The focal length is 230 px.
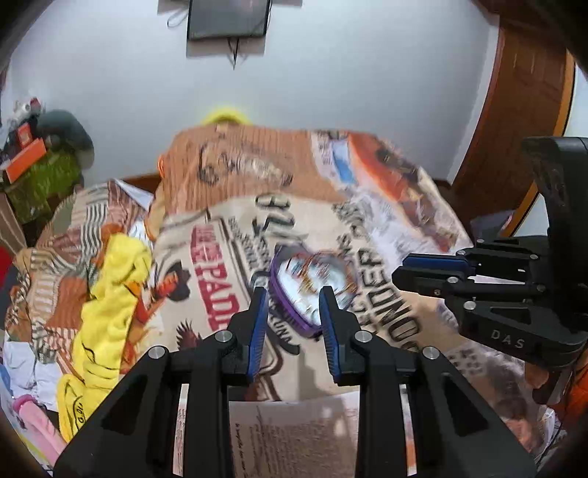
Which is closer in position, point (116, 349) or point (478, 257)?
point (478, 257)

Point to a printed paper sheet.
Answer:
(294, 438)

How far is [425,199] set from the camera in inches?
22.24

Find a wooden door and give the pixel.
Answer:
(522, 110)

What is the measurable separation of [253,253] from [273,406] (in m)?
0.179

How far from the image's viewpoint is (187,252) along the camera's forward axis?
0.262m

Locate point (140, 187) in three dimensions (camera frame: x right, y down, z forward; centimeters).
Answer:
(-55.1, -17.6, 66.0)

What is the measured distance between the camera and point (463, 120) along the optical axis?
1.439 meters

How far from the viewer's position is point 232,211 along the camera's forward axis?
14.85 inches

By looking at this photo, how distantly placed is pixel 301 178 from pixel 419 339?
1.411ft

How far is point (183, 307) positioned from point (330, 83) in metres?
1.381

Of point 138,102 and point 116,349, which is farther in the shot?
point 138,102

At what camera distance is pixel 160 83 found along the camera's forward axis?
0.849 meters

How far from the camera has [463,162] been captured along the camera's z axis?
5.420 feet

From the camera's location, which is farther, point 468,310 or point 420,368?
point 468,310

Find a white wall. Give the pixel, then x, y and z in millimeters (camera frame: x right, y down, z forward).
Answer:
(294,92), at (-1, -834, 1117)

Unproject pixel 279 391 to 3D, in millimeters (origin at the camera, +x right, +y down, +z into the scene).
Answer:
(-14, 137, 167)

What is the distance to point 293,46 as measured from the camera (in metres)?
0.908

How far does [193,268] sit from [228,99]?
1.165 m

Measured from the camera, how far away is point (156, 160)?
1.156 m
